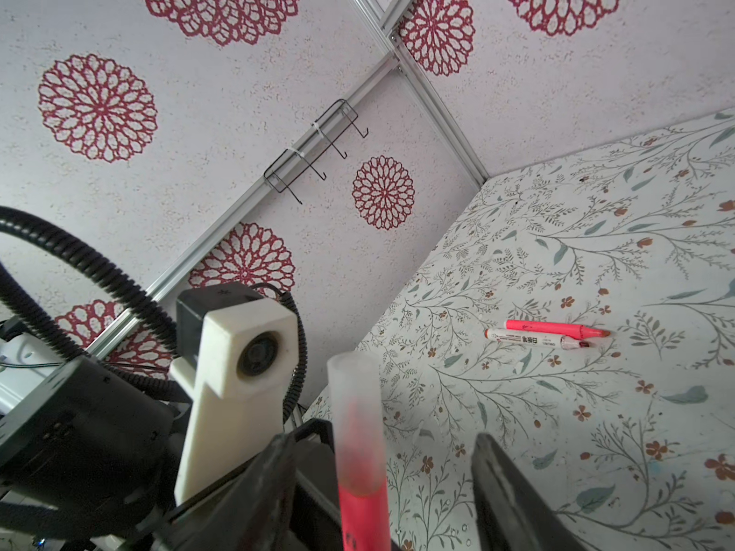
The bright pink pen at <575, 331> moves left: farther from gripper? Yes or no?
no
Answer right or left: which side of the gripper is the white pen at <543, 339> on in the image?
right
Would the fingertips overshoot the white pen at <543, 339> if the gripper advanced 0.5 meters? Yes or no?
yes
